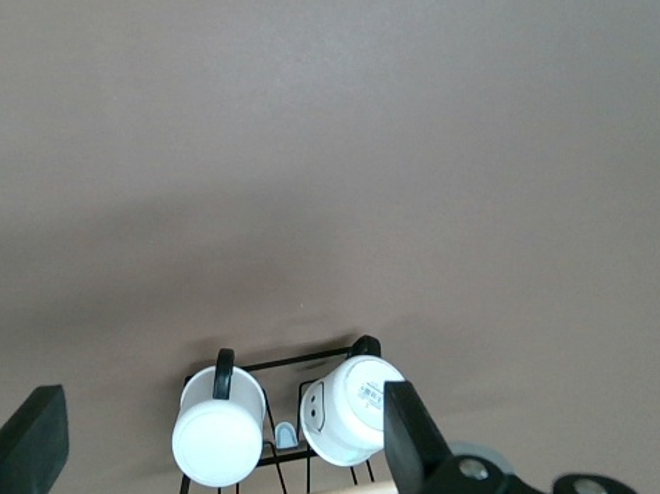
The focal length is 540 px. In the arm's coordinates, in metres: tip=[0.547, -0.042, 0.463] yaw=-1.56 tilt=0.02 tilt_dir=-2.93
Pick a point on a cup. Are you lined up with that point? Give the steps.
Cup: pixel (217, 436)
Going straight down, the gripper lands at: (247, 194)
Offset right in the picture ≈ -0.030 m
Offset up in the picture ≈ -0.215 m
Picture right, in the arm's axes = (cos(yaw), sin(yaw)) = (cos(-1.56), sin(-1.56)) = (0.011, -1.000)
Picture up, in the arm's axes = (-sin(yaw), cos(yaw)) = (1.000, 0.011)
Move = offset right * picture right + offset up * picture up = -0.030 * (0.011, -1.000) + (-0.215) * (1.000, 0.011) = (-0.215, 0.028) m
Goal = tip + move = (0.547, -0.042) + (-0.215, 0.028) = (0.332, -0.014) m
Length of the move = sqrt((-0.215)^2 + 0.028^2) = 0.217 m
Lined up (within 0.02 m)? 0.217 >= 0.02, so no
